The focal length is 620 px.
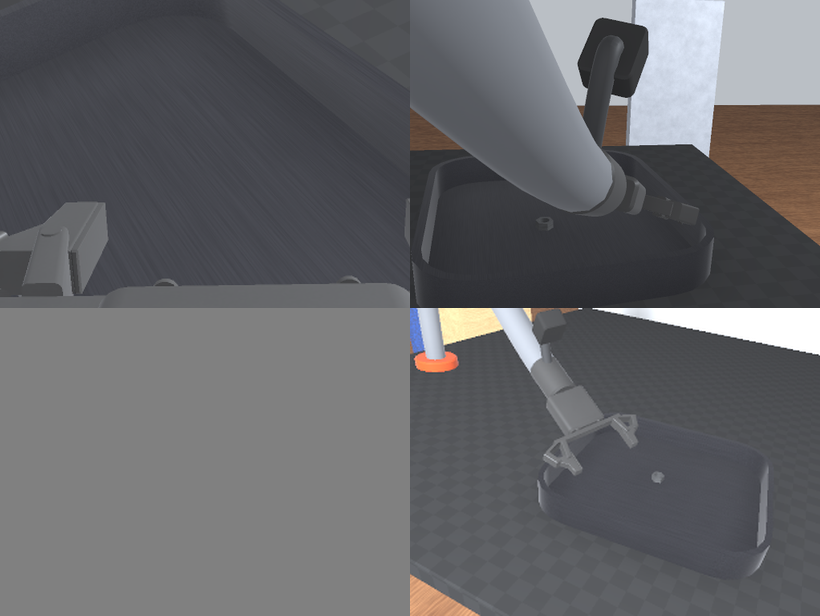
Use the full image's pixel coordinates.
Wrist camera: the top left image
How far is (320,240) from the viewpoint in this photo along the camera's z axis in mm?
225

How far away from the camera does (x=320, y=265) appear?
21.8cm

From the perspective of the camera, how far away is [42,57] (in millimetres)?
345

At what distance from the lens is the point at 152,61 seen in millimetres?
327

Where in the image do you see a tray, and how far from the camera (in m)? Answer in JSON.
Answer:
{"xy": [153, 134], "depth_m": 0.286}

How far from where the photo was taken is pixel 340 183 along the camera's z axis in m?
0.24
